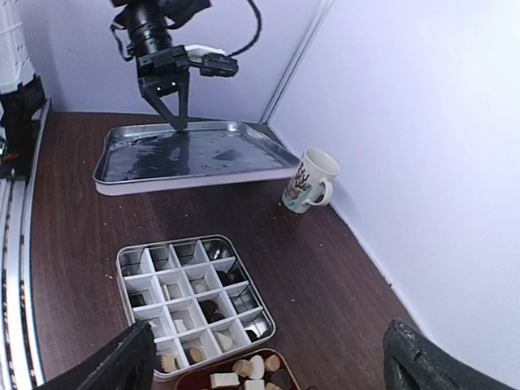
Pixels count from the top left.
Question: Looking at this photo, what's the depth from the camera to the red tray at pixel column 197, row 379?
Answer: The red tray sits 29.7 centimetres from the camera.

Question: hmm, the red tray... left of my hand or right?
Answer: With the gripper as reference, the red tray sits to the left.

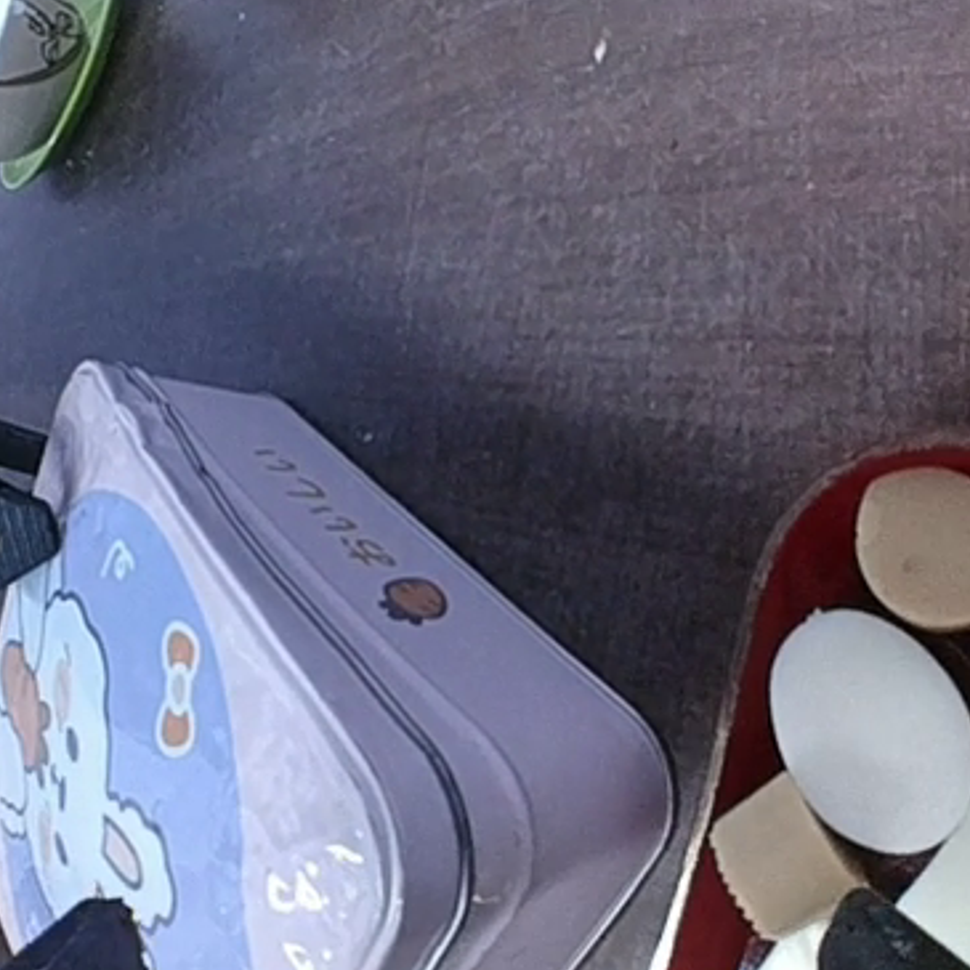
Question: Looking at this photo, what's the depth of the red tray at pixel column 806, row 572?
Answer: The red tray sits 13.0 centimetres from the camera.

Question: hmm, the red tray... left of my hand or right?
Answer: With the gripper as reference, the red tray sits to the right.

